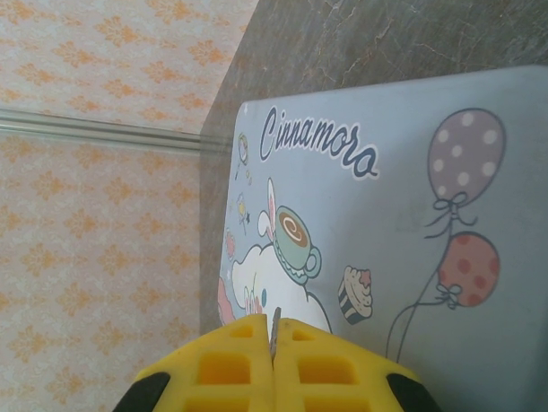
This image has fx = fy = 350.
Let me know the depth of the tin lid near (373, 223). about 91 millimetres
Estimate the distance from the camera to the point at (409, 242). about 81 millimetres
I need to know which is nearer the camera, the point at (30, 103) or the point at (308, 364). the point at (308, 364)
